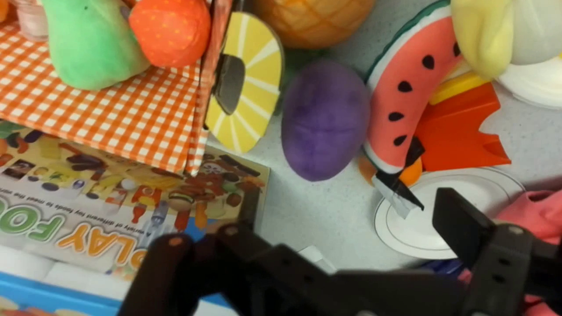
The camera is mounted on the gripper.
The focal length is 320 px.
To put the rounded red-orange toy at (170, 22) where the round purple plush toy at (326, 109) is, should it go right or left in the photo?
right
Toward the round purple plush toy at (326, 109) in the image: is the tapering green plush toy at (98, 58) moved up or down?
down
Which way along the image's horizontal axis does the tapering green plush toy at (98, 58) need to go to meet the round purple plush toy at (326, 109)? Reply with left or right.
right
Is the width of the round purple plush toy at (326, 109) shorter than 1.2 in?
no
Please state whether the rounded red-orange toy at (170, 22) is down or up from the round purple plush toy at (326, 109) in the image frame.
up
